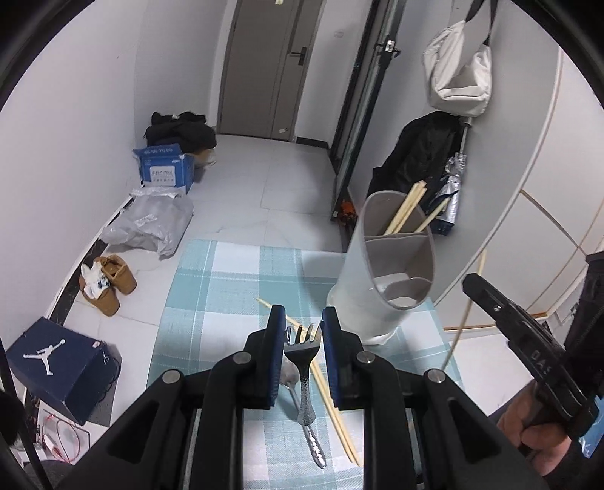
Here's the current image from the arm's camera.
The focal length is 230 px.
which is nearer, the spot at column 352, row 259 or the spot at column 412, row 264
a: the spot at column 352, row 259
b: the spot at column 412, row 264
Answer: a
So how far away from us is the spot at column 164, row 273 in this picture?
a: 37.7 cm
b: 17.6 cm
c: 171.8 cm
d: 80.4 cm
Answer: d
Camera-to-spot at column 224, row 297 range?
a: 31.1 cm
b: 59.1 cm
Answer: a
